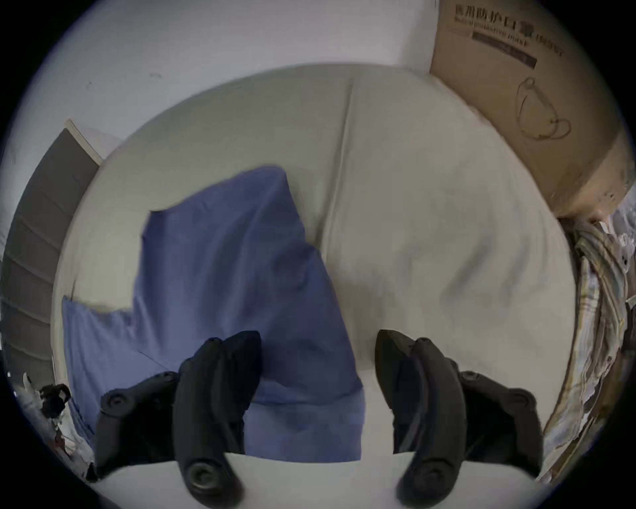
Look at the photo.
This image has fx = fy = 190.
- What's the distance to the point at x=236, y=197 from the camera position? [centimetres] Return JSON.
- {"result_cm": 21.0}
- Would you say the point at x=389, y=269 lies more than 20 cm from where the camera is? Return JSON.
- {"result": false}
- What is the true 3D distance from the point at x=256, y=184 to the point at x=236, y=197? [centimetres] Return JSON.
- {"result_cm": 2.9}
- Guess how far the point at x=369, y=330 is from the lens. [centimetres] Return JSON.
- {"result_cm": 10.9}
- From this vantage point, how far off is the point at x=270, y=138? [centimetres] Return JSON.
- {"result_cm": 19.3}
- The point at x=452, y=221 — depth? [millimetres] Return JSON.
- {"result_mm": 134}
